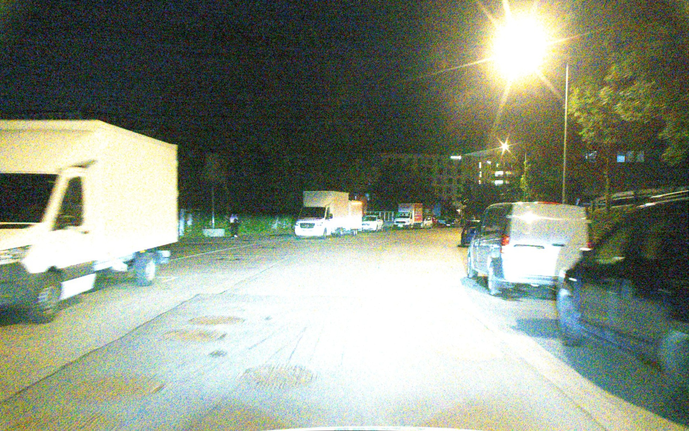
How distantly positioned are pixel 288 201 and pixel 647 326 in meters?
41.2

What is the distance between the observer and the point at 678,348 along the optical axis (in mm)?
4993

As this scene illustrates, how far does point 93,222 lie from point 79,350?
3.29 metres

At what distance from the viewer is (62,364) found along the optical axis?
244 inches

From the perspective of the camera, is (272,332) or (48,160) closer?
(272,332)

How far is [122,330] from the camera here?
7996 mm

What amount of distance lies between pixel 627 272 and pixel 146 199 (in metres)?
9.16

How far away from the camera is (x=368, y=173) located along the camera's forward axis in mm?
56510

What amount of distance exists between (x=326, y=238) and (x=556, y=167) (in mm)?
15314

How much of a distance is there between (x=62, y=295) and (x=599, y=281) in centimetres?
726

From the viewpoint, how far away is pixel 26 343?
717 centimetres

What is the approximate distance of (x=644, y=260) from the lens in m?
5.87

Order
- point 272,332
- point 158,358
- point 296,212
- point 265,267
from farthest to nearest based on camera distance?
point 296,212, point 265,267, point 272,332, point 158,358

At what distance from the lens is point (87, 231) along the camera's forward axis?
9.31m

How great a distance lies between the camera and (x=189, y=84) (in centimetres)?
3585

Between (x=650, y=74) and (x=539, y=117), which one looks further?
(x=539, y=117)

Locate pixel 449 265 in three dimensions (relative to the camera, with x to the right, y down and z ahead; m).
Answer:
(3.51, 1.82, 20.52)

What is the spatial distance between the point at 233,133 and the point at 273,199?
9.94 meters

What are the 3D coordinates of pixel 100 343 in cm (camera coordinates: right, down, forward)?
(-306, 154, 711)

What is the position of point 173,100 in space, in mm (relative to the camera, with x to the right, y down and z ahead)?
(-11284, -6772, 36907)

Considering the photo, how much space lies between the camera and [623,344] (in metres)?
5.89

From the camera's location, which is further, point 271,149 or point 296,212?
point 296,212

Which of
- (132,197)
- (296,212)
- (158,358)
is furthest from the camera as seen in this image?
(296,212)
